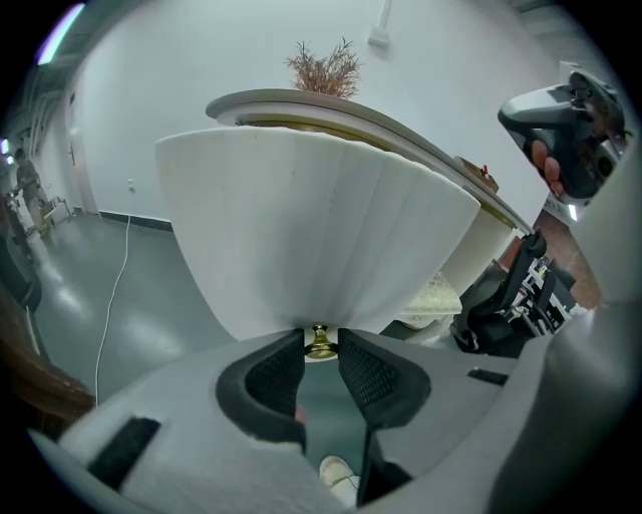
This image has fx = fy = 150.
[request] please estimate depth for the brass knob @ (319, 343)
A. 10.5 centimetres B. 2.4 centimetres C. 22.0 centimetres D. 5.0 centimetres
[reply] A.
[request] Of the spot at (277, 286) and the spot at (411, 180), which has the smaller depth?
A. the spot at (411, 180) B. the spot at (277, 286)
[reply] A.
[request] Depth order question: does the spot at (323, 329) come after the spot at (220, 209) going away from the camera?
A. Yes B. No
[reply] A.
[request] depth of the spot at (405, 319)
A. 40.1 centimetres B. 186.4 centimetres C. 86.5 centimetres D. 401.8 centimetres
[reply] A.
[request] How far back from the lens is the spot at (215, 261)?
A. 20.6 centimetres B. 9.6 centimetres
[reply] B.
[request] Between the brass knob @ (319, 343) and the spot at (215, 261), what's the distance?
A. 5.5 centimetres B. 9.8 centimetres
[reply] B.
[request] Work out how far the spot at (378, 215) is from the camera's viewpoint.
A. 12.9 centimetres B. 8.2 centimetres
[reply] B.
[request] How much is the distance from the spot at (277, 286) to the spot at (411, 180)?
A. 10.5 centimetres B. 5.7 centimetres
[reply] A.
